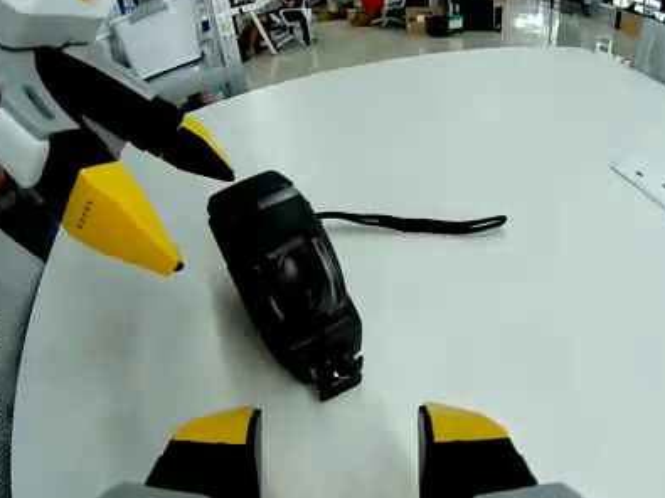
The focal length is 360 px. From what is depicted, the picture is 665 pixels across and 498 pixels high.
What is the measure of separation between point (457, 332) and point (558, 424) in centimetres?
7.8

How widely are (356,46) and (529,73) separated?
11.831 feet

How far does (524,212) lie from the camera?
0.813 feet

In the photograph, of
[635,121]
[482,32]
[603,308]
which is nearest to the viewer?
[603,308]

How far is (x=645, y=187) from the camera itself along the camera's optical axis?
0.248 m

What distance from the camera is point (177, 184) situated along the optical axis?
13.79 inches

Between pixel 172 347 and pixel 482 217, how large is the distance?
235 millimetres

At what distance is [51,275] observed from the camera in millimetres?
273

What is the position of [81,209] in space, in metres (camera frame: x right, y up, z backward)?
(-0.087, 0.013, -0.100)

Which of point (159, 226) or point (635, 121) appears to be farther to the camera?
point (635, 121)

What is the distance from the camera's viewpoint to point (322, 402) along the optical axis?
0.169 metres

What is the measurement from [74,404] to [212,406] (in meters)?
0.108

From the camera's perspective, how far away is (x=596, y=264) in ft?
0.655

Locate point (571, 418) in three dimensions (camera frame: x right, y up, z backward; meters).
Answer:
(0.120, -0.087, -0.136)

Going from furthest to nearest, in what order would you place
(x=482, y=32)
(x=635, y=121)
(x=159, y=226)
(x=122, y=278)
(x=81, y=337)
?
(x=482, y=32), (x=635, y=121), (x=122, y=278), (x=81, y=337), (x=159, y=226)

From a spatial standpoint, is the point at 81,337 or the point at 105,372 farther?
the point at 81,337

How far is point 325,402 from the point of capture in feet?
0.552

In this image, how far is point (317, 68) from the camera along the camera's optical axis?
297.1 cm

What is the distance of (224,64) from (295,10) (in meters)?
3.462

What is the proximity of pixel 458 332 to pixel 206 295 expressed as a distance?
16.4 centimetres

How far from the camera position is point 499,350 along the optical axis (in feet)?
0.568

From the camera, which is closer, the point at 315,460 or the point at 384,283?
the point at 315,460

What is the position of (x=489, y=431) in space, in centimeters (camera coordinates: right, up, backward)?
(4.3, -5.1, -8.3)
